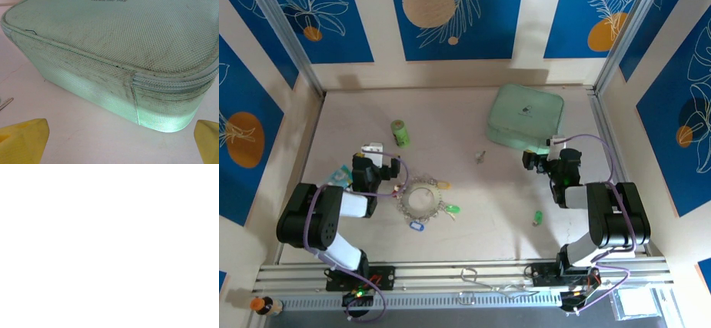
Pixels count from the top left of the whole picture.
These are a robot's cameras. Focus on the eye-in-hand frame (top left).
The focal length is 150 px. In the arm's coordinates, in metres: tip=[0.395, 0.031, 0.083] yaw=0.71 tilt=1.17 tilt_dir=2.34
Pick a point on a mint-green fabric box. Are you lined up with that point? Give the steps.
Mint-green fabric box: pixel (124, 28)
Where the gripper would land if lowered straight down: (131, 152)
Error right in the picture ≈ 0.005 m (measured in the arm's xy plane; from this camera angle, the point appears left of the landing spot)
Error up in the picture ≈ 0.079 m
Picture right, in the arm's axes = (cos(yaw), sin(yaw)) = (cos(0.71), sin(0.71)) = (0.758, 0.652)
Picture up, in the arm's axes = (-sin(yaw), cos(yaw)) = (-0.652, 0.758)
Move = error right · picture right + error up · picture up = 0.005 · (0.758, 0.652) + 0.079 · (-0.652, 0.758) = (-0.048, 0.063) m
New position = tip + move = (0.395, 0.031) + (-0.048, 0.063) = (0.347, 0.094) m
Length of the move = √((-0.048)² + 0.063²) = 0.079 m
Lined up (within 0.02 m)? 0.079 ≥ 0.02, so no
